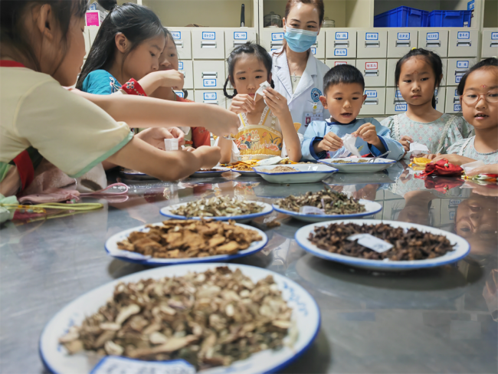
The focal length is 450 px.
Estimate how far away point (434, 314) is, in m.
0.516
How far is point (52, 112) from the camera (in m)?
0.753
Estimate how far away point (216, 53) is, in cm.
252.9
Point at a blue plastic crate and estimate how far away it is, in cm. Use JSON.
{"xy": [401, 18], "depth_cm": 256.0}
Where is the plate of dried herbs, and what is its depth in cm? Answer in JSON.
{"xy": [382, 244], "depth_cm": 58.4}
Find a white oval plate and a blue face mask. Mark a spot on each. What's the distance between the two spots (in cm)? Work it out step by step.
White oval plate: at (378, 264), depth: about 55.1 cm
Blue face mask: at (299, 39), depth: about 187.8 cm
Difference in the image plane: about 71.3 cm
Depth difference = 187.8 - 55.1 = 132.7 cm
Straight-line distance = sqrt(difference in the image plane^2 + depth difference^2) = sqrt(71.3^2 + 132.7^2) = 150.6 cm
